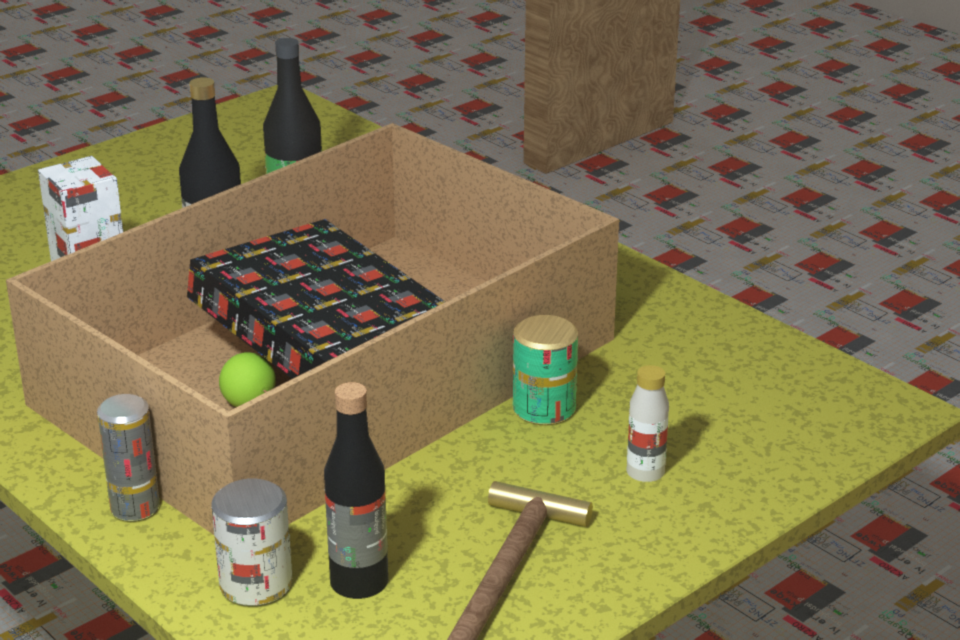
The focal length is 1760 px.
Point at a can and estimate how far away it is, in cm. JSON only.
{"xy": [128, 457], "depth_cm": 184.5}
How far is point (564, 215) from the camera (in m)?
2.18
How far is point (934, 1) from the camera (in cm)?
495.7
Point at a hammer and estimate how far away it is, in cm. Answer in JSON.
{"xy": [515, 546], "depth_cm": 181.5}
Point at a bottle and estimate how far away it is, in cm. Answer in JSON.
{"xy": [648, 426], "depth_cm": 191.6}
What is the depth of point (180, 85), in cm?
462.7
